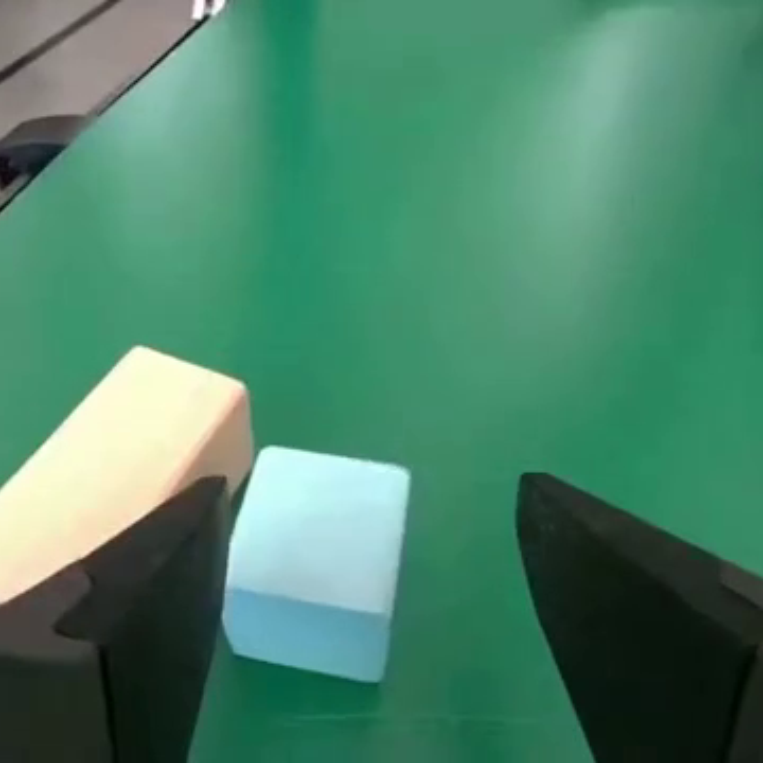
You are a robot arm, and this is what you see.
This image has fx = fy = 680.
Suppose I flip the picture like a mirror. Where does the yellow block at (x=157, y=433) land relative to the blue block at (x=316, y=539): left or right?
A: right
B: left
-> A
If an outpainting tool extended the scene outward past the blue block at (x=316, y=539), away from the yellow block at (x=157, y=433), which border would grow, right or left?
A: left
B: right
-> B
